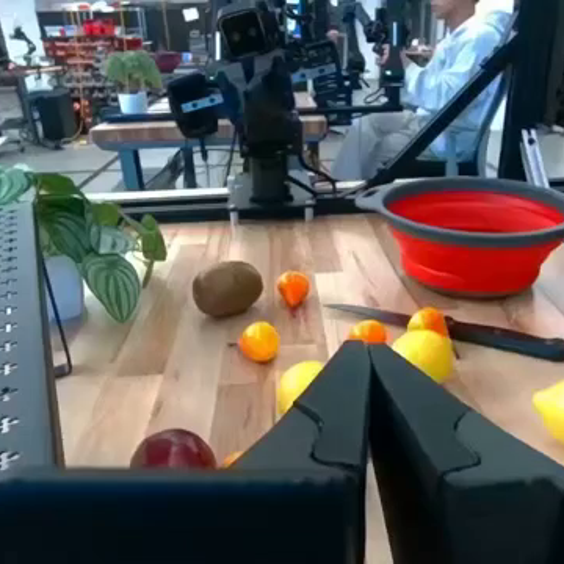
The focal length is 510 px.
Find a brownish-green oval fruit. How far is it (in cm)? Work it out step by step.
Location: (229, 282)
Opposite edges: (193, 297), (260, 280)
Size in pixels = √((260 - 193)² + (297 - 280)²) = 69 px
True size ≈ 6.7 cm
Depth = focal length · true size / size in pixels = 510 · 6.7 / 69 = 49.5 cm
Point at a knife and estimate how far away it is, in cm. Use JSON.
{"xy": [549, 350], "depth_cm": 42.7}
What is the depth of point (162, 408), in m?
0.386
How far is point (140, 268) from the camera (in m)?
0.581
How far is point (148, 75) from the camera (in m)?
1.525
